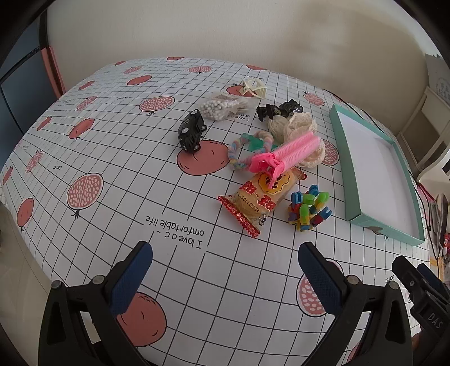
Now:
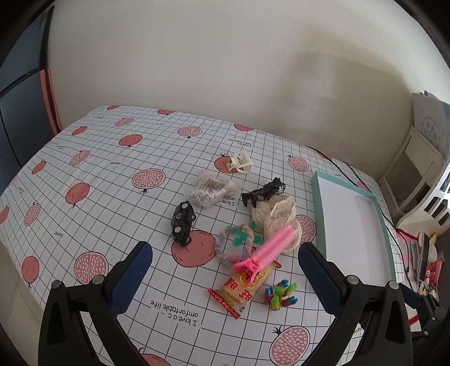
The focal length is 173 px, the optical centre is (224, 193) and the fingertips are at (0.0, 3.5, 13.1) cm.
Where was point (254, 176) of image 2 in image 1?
[269, 101]
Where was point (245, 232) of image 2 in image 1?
[262, 139]
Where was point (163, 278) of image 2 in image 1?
[164, 188]
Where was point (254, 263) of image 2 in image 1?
[276, 159]
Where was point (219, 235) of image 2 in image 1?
[233, 144]
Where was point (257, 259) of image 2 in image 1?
[279, 156]
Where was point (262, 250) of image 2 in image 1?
[284, 148]
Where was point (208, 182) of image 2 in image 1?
[220, 96]
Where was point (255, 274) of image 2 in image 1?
[277, 172]
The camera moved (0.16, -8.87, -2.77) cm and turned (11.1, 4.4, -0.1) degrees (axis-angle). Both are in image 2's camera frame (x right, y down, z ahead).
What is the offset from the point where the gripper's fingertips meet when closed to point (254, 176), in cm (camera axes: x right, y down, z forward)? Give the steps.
Same point in image 1: (269, 101)
Lens distortion: too large to triangulate
Depth by eye ≈ 38.0 cm
Right of the camera ≈ 6.8 cm
Down from the camera ≈ -3.8 cm
From the fingertips = (right, down, depth) − fingertips = (6.8, -3.8, 38.0) − (0.0, 3.5, 13.1) = (6.8, -7.3, 24.9) cm
If I closed now, would that point be between the fingertips? no
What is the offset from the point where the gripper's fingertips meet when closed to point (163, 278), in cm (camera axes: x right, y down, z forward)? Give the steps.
Same point in image 1: (164, 188)
Lens distortion: too large to triangulate
Depth by eye ≈ 21.4 cm
Right of the camera ≈ -8.6 cm
Down from the camera ≈ 11.9 cm
From the fingertips = (right, down, depth) − fingertips = (-8.6, 11.9, 21.4) − (0.0, 3.5, 13.1) = (-8.6, 8.4, 8.3) cm
If I closed now, would that point be between the fingertips? no
